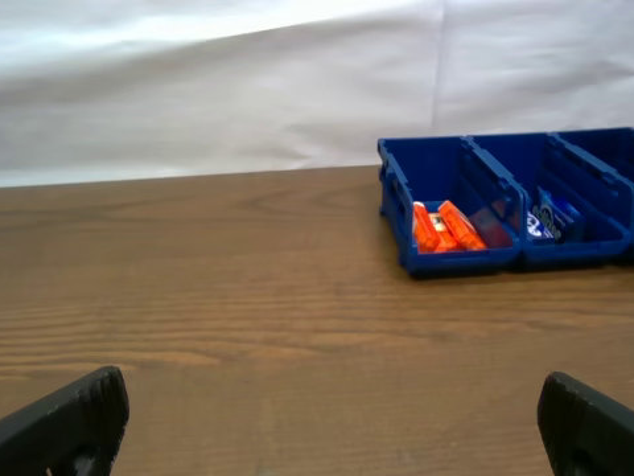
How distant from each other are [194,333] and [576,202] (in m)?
0.386

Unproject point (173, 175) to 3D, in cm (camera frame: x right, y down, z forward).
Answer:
(-20.2, -8.9, 60.6)

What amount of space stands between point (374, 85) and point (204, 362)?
40.9cm

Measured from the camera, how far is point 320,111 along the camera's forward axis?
57.2cm

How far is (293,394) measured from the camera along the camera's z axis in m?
0.292

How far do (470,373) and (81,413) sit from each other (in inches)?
10.81

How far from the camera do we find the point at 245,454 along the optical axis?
0.257 m

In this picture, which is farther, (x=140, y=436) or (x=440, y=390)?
(x=440, y=390)

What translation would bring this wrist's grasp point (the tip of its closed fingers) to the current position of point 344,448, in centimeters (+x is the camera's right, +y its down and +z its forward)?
(1.5, 9.1, 16.1)

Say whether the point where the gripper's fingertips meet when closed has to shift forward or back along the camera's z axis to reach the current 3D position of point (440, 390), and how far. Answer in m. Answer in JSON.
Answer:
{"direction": "forward", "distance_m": 0.194}

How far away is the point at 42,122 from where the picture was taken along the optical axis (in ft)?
1.826

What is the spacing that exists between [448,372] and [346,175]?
350mm

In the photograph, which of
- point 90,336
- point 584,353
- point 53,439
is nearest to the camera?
point 53,439

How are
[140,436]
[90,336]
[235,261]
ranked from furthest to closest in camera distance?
1. [235,261]
2. [90,336]
3. [140,436]

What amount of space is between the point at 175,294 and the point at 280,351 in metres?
0.123

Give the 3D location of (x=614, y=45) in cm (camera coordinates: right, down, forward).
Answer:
(39.2, -25.3, 55.3)

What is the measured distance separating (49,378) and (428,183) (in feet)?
1.346

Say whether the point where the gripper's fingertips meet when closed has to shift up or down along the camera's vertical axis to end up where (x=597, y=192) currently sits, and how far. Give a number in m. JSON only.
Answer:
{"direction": "up", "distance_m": 0.079}

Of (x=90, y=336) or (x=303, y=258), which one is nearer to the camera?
(x=90, y=336)

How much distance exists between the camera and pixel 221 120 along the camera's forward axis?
0.570 metres

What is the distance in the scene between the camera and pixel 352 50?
53.3 centimetres

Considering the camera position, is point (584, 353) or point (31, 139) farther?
point (31, 139)

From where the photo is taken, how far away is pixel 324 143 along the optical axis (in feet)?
1.960

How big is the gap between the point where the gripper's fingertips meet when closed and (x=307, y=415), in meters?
0.199

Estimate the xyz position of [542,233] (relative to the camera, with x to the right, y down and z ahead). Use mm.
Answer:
(221, -5, 414)

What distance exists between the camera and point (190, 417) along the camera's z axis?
280mm

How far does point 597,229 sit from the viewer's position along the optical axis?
396 mm
